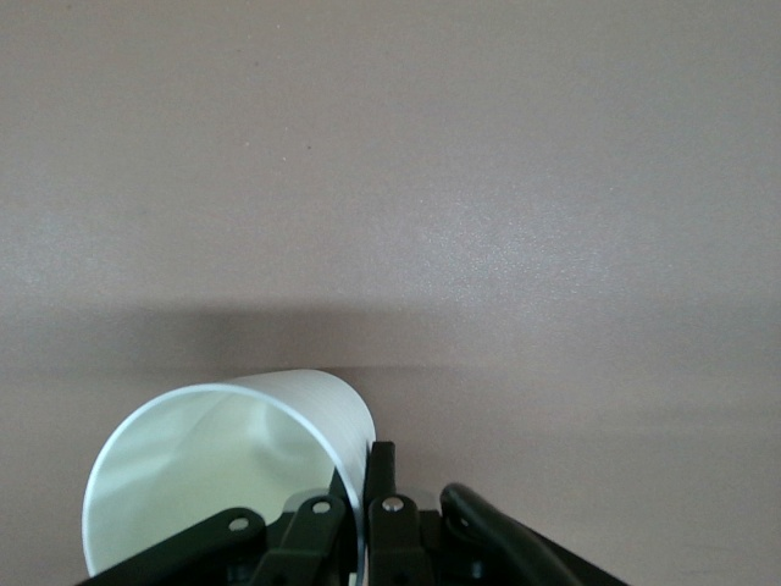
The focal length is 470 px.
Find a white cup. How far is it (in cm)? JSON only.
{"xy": [256, 440], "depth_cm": 20.6}
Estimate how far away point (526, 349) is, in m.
0.201
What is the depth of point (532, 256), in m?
0.201
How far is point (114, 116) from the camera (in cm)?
19.9
